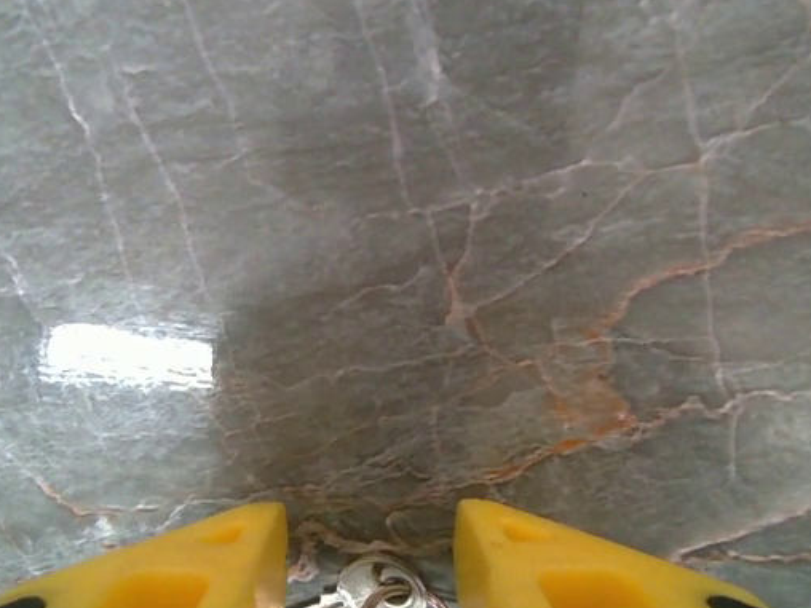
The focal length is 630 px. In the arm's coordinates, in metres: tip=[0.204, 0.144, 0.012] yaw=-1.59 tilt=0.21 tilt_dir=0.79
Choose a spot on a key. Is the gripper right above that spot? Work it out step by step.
Key: pixel (360, 592)
Going straight down, the gripper lands at: (372, 526)
Error right in the picture ≈ -0.002 m
Error up in the picture ≈ -0.013 m
Picture right, in the arm's axes = (cos(yaw), sin(yaw)) = (cos(-1.59), sin(-1.59)) = (-0.019, -1.000)
Picture up, in the arm's axes = (-sin(yaw), cos(yaw)) = (1.000, -0.019)
Move = error right · picture right + error up · picture up = -0.002 · (-0.019, -1.000) + (-0.013) · (1.000, -0.019) = (-0.013, 0.002) m
New position = tip + move = (0.204, 0.144) + (-0.013, 0.002) = (0.191, 0.146) m
Length of the move = √((-0.013)² + 0.002²) = 0.013 m
Lined up (within 0.02 m)? 0.013 < 0.02, so yes
